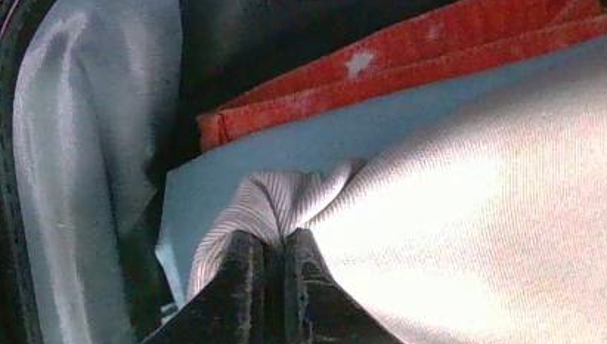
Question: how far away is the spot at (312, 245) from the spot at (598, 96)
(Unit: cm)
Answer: 11.8 cm.

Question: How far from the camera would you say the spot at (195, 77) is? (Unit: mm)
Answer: 235 mm.

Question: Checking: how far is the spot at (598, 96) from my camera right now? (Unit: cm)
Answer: 19.6 cm.

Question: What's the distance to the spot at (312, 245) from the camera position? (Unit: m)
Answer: 0.127 m.

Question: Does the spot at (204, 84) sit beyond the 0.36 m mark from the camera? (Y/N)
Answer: N.

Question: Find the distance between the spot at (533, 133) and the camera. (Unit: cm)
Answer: 18.9 cm.

